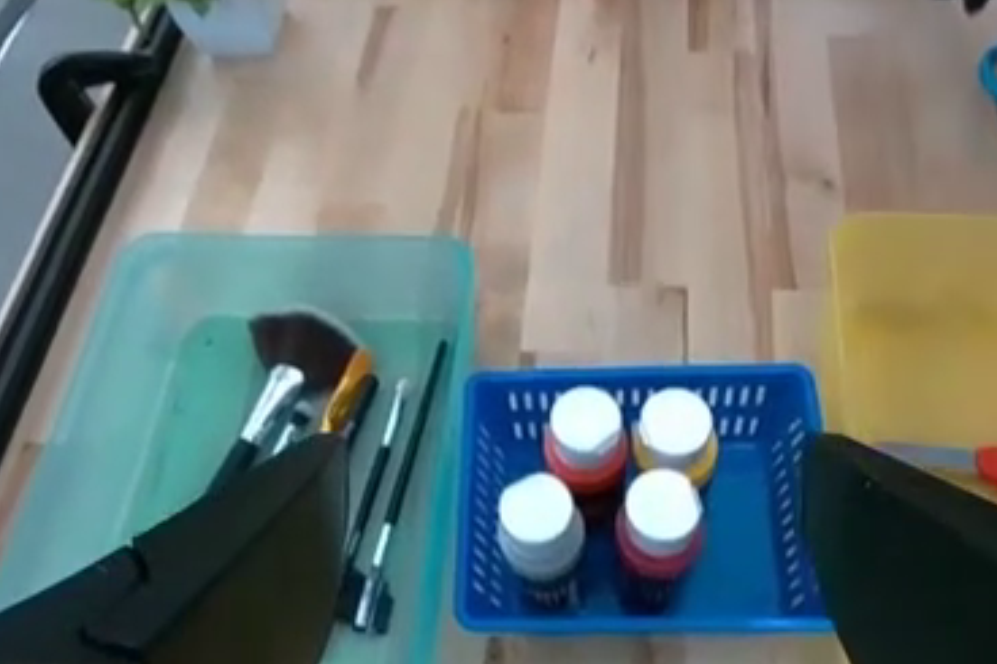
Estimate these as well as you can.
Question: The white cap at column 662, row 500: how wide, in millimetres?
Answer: 27 millimetres

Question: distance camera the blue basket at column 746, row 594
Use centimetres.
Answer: 39.0 centimetres

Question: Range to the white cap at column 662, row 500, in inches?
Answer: 12.4 inches

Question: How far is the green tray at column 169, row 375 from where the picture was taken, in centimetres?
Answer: 48.6 centimetres

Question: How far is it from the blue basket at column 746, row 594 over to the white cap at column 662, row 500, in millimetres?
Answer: 108 millimetres

